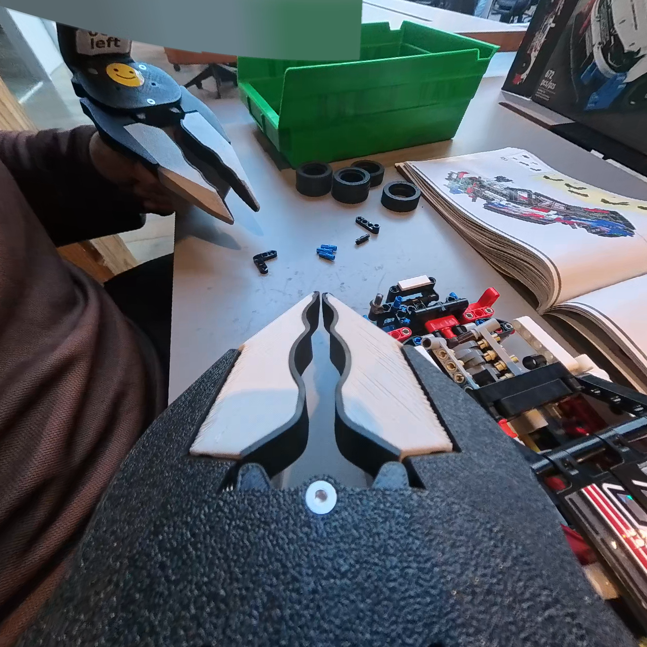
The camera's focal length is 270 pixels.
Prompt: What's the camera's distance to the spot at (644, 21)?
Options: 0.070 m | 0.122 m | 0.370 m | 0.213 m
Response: 0.370 m

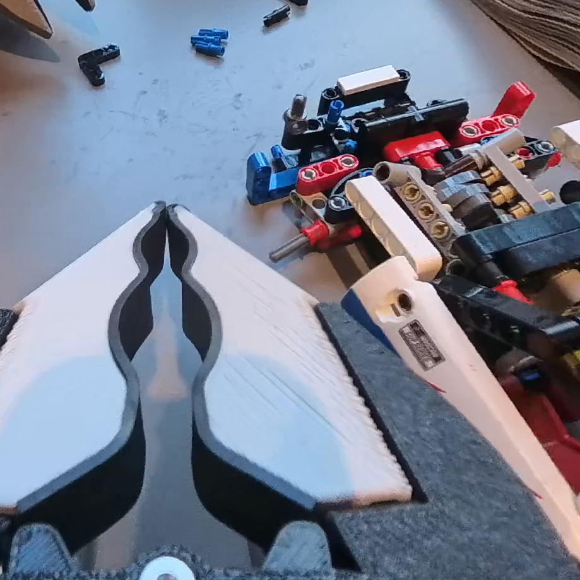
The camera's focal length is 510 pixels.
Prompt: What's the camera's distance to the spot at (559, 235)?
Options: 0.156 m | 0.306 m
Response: 0.156 m

